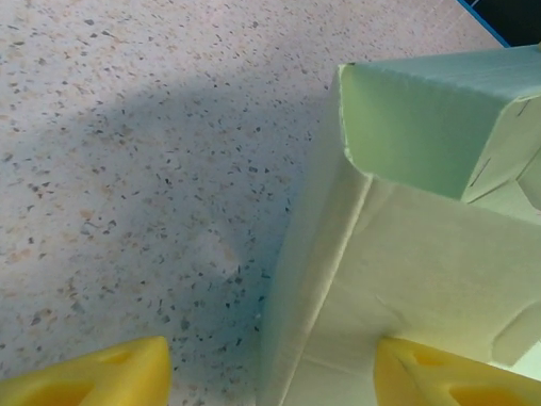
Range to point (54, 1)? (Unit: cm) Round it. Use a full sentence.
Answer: The range from the camera to point (54, 1) is 19 centimetres.
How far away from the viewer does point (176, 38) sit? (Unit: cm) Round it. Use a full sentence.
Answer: Point (176, 38) lies at roughly 22 centimetres from the camera.
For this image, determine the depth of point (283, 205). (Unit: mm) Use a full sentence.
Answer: The distance from the camera to point (283, 205) is 199 millimetres.
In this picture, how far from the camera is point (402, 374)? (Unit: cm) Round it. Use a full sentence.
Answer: The z-distance from the camera to point (402, 374) is 8 centimetres.
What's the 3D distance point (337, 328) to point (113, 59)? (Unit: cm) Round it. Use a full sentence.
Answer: The real-world distance between point (337, 328) and point (113, 59) is approximately 17 centimetres.
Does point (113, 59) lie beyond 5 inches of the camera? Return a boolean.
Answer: True
